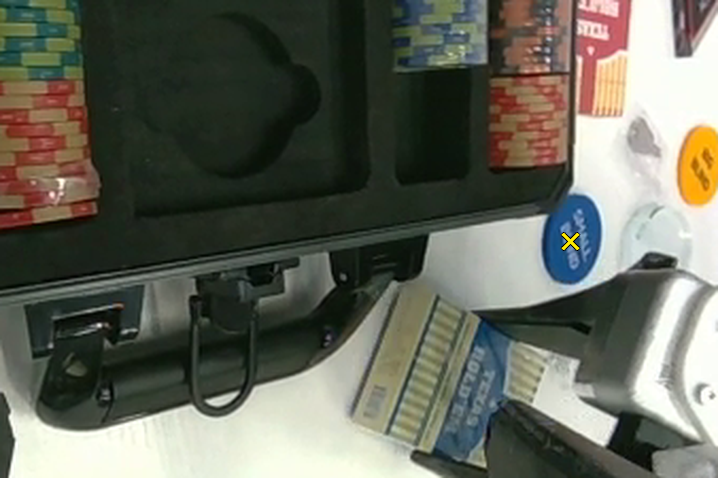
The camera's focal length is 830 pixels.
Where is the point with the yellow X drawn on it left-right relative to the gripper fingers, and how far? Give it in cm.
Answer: 17 cm right or so.
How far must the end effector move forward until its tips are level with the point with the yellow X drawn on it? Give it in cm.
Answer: 23 cm from the fingertips.
